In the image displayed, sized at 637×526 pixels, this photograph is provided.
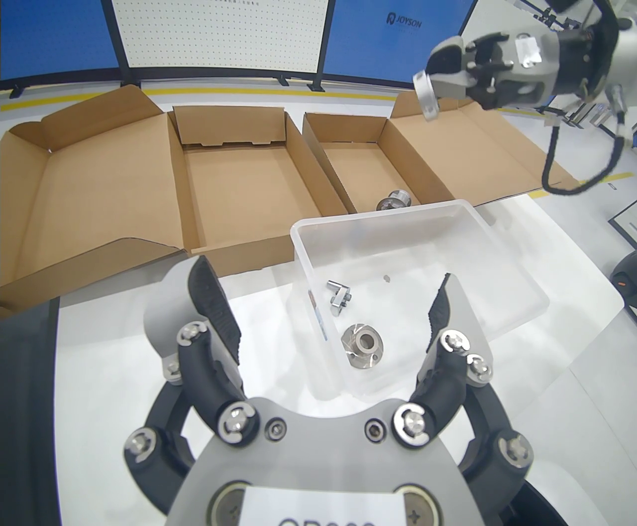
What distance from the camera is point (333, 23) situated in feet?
5.105

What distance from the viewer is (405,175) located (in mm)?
524

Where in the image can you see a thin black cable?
(548, 166)

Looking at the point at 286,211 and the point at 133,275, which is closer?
the point at 133,275

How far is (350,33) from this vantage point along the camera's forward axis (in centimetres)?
163.1

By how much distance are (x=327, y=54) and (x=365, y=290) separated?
6.981ft

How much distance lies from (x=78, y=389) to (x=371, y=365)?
332 mm

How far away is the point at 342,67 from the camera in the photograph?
1842 mm

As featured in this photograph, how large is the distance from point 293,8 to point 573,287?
2.095 m

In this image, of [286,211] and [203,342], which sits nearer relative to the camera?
[203,342]

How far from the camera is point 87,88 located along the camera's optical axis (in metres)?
1.403

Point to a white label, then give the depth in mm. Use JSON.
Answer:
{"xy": [322, 508], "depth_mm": 47}

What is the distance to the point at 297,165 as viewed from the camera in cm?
47.5

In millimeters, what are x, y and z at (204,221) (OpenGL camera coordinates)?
(-178, 69, -375)

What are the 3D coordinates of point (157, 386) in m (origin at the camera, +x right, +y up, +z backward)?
(-0.175, -0.134, -0.252)

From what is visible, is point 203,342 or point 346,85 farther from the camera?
point 346,85

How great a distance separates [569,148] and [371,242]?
3813mm

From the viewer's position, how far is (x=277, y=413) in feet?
0.205

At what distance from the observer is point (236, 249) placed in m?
0.297
